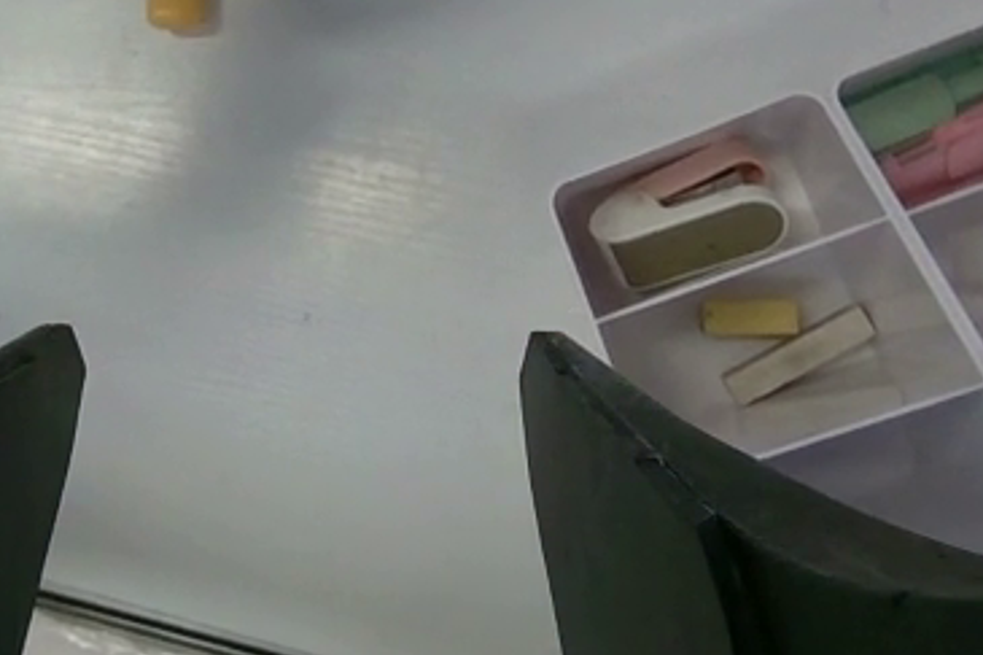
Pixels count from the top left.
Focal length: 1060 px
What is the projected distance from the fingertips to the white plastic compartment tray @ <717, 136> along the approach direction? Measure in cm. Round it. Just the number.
17
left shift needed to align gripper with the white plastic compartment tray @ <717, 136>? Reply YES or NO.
NO
